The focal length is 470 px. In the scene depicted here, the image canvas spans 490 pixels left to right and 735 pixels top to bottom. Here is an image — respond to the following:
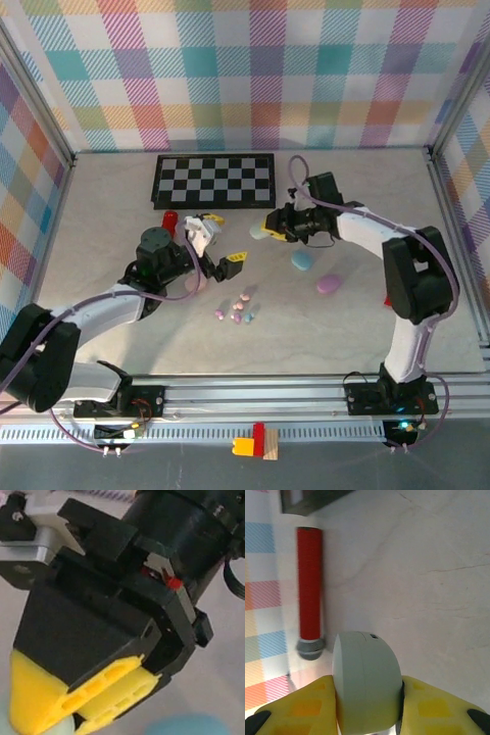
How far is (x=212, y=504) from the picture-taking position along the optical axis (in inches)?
8.65

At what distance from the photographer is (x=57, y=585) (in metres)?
0.22

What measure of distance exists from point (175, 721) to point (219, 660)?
0.367 feet

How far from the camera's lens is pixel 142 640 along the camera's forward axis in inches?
7.86

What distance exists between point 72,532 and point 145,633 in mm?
58

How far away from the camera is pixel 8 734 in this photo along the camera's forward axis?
21.2 centimetres

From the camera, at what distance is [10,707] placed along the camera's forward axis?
0.21 m

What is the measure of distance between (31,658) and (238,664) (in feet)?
0.87

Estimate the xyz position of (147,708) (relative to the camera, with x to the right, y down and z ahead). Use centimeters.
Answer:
(2.0, 7.7, 37.4)

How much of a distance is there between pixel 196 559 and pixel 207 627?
4.9cm

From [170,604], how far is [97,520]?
0.05 metres

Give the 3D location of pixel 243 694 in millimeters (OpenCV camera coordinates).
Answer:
(99, 68, 390)

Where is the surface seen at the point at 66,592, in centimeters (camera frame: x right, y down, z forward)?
(-2.6, -0.9, 21.6)

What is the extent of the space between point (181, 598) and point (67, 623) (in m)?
0.05

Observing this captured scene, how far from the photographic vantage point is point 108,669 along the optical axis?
0.20m

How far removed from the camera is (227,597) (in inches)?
20.34

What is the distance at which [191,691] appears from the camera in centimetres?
39.1

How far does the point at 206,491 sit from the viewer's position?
0.724 feet
